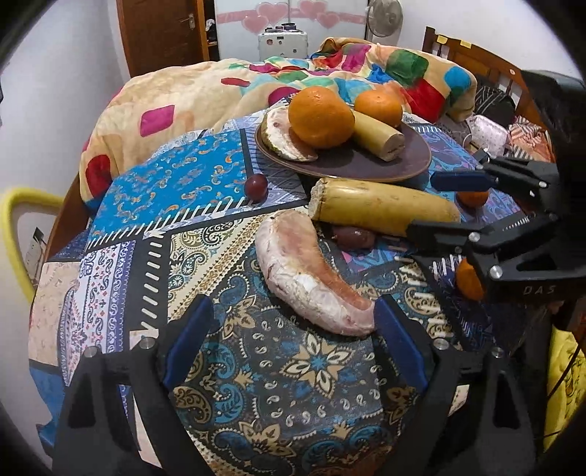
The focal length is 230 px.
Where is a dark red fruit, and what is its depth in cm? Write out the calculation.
Position in the image: (257, 184)
Edges: (244, 187), (267, 187)
Span in the image = 267 - 244 = 23 px
Real span ~ 1.9 cm
Depth = focal length * real span / span in the image = 230 * 1.9 / 23 = 19.0 cm
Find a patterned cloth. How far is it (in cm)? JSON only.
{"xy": [157, 106], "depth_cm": 41.0}
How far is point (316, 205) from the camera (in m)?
0.149
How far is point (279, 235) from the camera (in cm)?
13.5
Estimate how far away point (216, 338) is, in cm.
11.6
